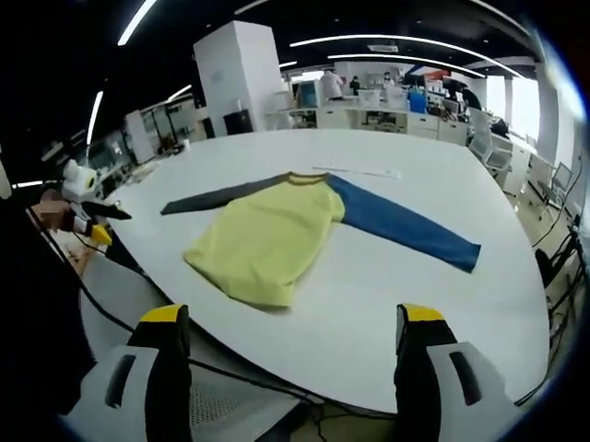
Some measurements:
<question>Find the depth of the surface at (383, 197). Use a full sentence.</question>
<answer>Measured from the camera, the surface at (383, 197) is 17.9 inches away.</answer>
<question>Report the depth value at the surface at (226, 170). Use a full sentence.</question>
<answer>The distance between the lens and the surface at (226, 170) is 30.7 inches.</answer>
<question>What's the range from the camera to the surface at (355, 214)? Use a full sentence.</question>
<answer>The camera's distance to the surface at (355, 214) comes out to 16.4 inches.</answer>
<question>Next: the surface at (448, 214) or the surface at (406, 100), which is closer to the camera? Use a full sentence.</question>
<answer>The nearer to the camera, of the surface at (448, 214) and the surface at (406, 100), is the surface at (448, 214).</answer>
